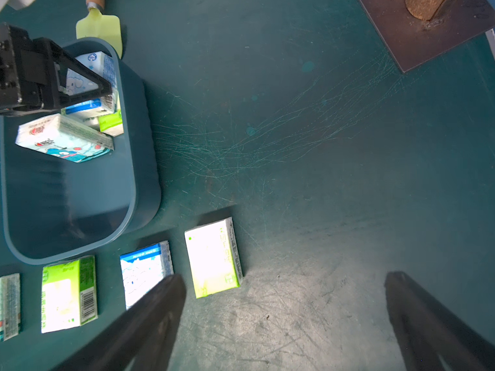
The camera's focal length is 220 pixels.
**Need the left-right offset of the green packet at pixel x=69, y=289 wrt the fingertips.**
10.4 in to the left.

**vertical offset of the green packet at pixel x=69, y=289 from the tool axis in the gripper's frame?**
6.4 in down.

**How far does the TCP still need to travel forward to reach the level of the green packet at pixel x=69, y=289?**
4.5 in.

